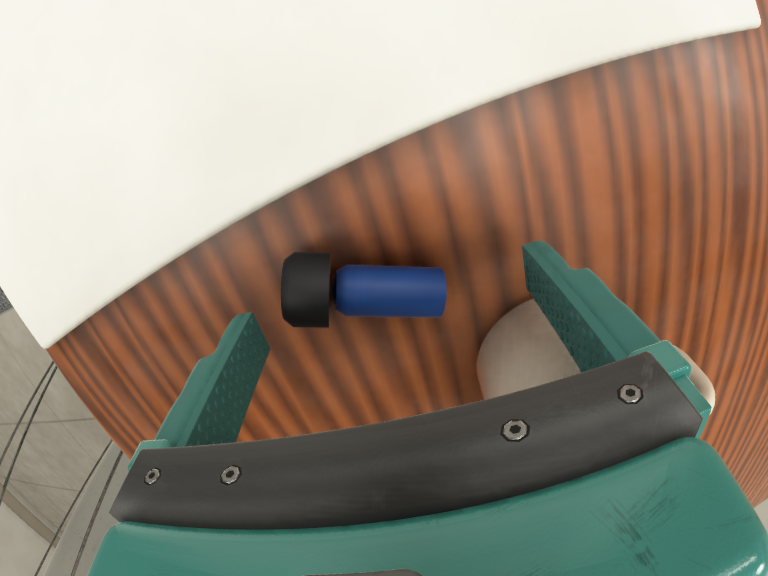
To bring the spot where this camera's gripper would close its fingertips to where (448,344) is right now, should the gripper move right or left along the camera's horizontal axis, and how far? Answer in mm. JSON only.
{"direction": "right", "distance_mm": 32}

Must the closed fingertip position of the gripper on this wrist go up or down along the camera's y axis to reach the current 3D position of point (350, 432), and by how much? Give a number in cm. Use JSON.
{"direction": "down", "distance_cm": 2.1}

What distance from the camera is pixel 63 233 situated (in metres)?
0.15

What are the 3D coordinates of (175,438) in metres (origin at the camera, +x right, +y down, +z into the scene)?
(-0.058, 0.042, 0.092)

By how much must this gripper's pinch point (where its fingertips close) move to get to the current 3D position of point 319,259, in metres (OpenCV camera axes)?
(-0.027, -0.016, -0.001)

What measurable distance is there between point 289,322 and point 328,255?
32 millimetres

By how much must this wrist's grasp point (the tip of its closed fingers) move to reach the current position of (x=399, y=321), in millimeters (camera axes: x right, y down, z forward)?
(6, 12, 36)

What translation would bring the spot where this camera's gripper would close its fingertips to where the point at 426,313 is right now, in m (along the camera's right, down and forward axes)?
(0.016, 0.006, 0.009)

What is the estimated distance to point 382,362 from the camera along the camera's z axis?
0.20m

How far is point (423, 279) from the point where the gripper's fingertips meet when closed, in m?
0.02

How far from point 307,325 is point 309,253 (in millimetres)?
29

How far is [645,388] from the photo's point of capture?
2.08 inches

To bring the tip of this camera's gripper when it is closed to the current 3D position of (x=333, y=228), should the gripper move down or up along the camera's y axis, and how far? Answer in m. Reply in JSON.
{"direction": "up", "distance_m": 0.031}

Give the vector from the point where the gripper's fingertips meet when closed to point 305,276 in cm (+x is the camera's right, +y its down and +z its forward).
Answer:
(-3.2, -0.9, -0.6)

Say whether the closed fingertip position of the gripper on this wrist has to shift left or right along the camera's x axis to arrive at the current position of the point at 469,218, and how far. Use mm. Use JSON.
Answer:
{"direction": "right", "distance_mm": 36}

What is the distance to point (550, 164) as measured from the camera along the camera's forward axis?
153 mm

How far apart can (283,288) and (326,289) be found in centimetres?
1.7

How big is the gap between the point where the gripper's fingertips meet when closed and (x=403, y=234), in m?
0.03

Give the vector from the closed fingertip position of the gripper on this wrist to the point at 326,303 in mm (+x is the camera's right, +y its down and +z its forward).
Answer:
(-24, 1, -5)

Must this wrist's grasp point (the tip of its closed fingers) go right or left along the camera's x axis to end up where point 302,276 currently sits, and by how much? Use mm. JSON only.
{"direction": "left", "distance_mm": 33}
